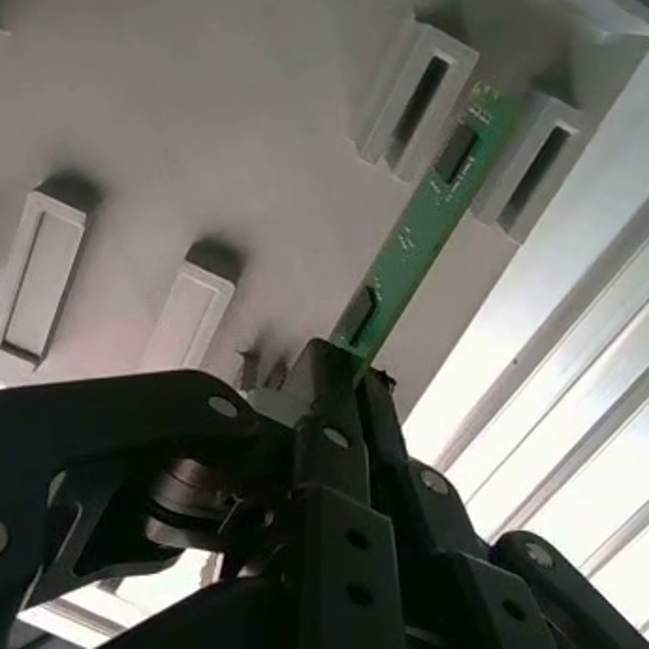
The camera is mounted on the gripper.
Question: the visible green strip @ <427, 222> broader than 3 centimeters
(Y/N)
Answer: N.

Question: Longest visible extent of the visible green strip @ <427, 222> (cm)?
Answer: 6.1 centimeters.

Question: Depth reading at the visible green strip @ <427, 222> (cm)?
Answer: 15.9 centimeters.

